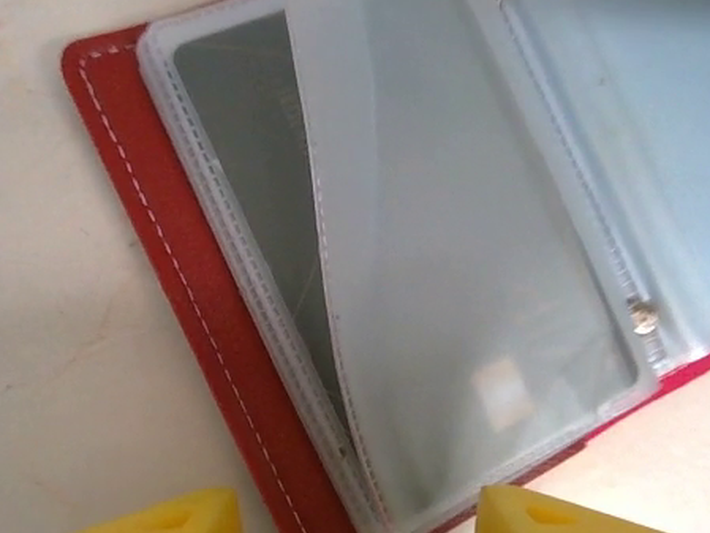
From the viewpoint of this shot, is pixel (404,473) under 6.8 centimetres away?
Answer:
nope
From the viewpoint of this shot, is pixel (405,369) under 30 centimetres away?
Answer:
yep
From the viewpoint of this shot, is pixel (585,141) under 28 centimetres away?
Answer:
yep
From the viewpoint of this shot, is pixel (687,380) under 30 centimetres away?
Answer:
yep
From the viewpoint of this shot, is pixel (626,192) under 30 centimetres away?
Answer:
yep
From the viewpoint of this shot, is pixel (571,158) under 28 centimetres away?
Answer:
yep
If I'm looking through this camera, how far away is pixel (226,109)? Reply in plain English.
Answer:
The depth at pixel (226,109) is 11.1 centimetres.
